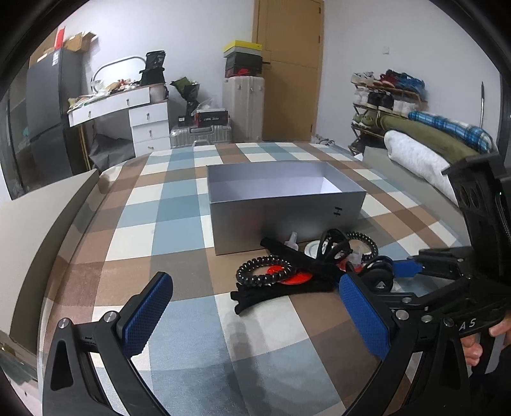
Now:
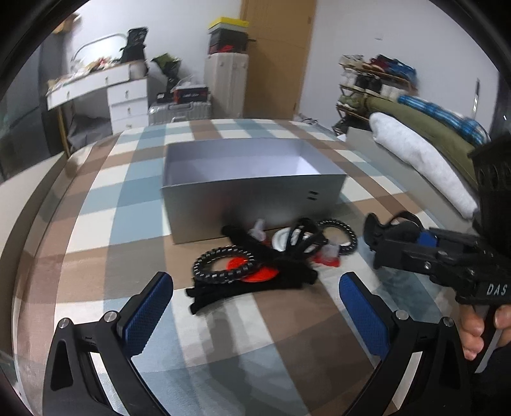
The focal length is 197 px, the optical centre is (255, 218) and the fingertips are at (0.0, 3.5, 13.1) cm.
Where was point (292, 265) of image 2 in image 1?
[324, 269]
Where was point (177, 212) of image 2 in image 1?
[222, 226]
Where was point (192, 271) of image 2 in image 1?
[235, 277]
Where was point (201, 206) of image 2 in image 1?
[244, 221]
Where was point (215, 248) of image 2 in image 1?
[255, 258]
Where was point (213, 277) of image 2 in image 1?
[257, 280]
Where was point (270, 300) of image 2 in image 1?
[305, 301]
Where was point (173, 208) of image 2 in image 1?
[219, 222]
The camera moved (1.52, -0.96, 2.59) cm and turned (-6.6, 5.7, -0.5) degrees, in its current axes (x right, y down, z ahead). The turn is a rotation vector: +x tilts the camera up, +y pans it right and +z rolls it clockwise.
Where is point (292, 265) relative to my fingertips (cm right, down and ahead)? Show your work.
Match in image 1: (324, 269)
Lens distortion: too large to triangulate
Depth by eye ≈ 14.5 cm
Right of the camera = (x - centre x) * depth / focal length = (292 - 255) * 14.5 / 197 = 2.7 cm
Down from the camera = (y - centre y) * depth / focal length = (265 - 218) * 14.5 / 197 = 3.5 cm
From the fingertips = (right, down, depth) - fingertips = (2.7, 3.5, 14.5) - (0.0, 3.5, 13.1) = (2.7, 0.0, 1.4) cm
Is that point where the fingertips would close? maybe
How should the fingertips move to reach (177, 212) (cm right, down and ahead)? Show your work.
Match in image 1: (222, 226)
Lens distortion: too large to triangulate
Depth by eye ≈ 15.5 cm
Right of the camera ≈ -6.5 cm
Down from the camera ≈ -0.5 cm
From the fingertips = (right, down, depth) - fingertips = (-6.5, -0.5, 15.5) - (0.0, 3.5, 13.1) = (-6.5, -4.0, 2.4) cm
Is that point where the fingertips would close? no
